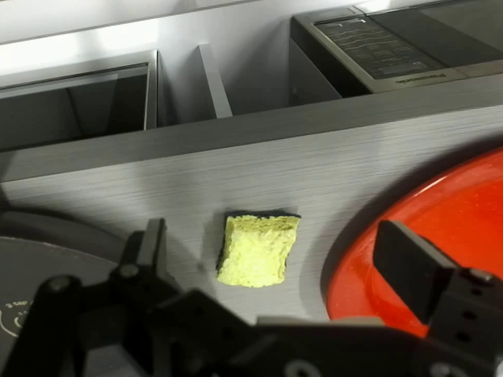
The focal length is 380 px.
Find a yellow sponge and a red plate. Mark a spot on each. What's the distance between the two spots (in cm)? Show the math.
Yellow sponge: pixel (258, 253), depth ≈ 28.1 cm
Red plate: pixel (478, 220), depth ≈ 29.2 cm
Offset across the image ≈ 17.1 cm
Depth offset = 29.2 - 28.1 = 1.1 cm
Total distance = √(offset across the image² + depth offset²) = √(17.1² + 1.1²) = 17.1 cm
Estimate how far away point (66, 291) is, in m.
0.103
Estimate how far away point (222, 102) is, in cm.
45.5
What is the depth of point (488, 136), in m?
0.248
